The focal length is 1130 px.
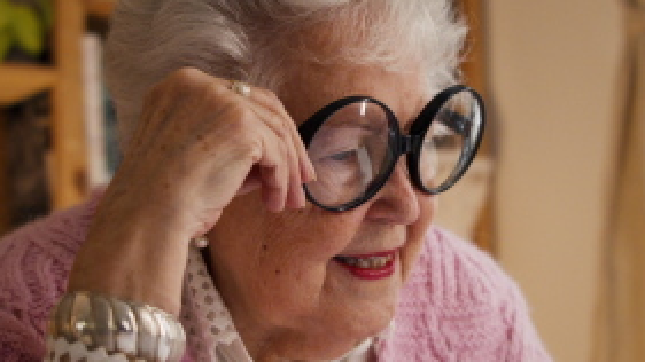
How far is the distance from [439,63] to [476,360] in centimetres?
31

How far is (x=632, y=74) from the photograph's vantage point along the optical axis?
2598 mm

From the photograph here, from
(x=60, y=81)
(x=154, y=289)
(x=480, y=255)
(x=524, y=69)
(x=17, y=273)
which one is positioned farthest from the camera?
(x=524, y=69)

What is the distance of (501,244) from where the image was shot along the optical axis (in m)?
3.19

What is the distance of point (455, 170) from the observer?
106cm

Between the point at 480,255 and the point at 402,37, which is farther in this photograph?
the point at 480,255

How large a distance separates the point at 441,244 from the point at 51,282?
439mm

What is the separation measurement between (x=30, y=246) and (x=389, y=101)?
0.35 m

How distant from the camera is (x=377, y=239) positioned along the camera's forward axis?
3.42 feet

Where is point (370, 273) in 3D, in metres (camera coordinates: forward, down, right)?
(1.04, 0.09, 0.04)

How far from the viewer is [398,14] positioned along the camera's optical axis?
106 centimetres

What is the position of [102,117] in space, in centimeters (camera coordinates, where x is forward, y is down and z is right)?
(247, -13, -47)

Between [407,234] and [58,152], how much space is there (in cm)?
144

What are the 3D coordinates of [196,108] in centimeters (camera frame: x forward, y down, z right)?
(89, -6, -10)

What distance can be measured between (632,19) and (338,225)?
71.1 inches

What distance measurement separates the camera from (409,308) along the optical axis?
46.3 inches

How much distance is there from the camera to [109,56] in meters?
1.11

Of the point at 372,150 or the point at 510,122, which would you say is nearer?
the point at 372,150

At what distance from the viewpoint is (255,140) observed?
34.8 inches

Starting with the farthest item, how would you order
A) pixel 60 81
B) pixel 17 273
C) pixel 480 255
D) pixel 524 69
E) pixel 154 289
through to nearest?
1. pixel 524 69
2. pixel 60 81
3. pixel 480 255
4. pixel 17 273
5. pixel 154 289

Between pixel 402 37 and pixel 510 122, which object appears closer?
pixel 402 37

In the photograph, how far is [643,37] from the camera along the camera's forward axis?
2575mm

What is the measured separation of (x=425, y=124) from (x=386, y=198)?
0.08 metres
